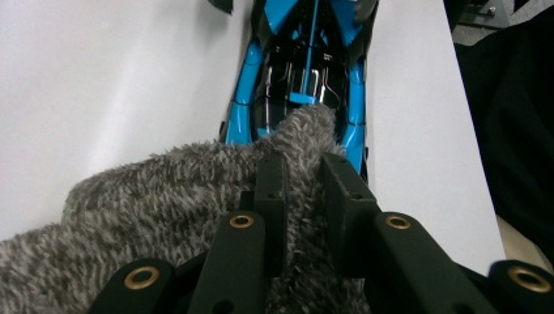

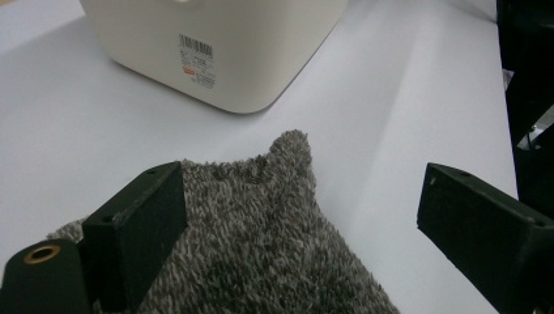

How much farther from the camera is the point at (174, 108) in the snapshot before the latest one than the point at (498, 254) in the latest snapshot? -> 8.6 centimeters
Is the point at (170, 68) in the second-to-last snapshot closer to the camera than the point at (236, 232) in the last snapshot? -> no
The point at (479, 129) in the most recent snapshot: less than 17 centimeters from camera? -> no
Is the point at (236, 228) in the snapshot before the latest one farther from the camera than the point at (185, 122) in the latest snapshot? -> no
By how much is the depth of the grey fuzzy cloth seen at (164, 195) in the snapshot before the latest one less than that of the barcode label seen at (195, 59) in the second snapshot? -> 10.0 centimeters
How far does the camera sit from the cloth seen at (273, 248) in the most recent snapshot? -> approx. 12.1 centimeters
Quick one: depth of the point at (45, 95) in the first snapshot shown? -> approx. 15.1 centimeters
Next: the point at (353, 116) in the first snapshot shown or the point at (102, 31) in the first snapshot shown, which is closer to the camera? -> the point at (353, 116) in the first snapshot shown
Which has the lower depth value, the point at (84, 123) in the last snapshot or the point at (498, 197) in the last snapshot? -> the point at (498, 197) in the last snapshot
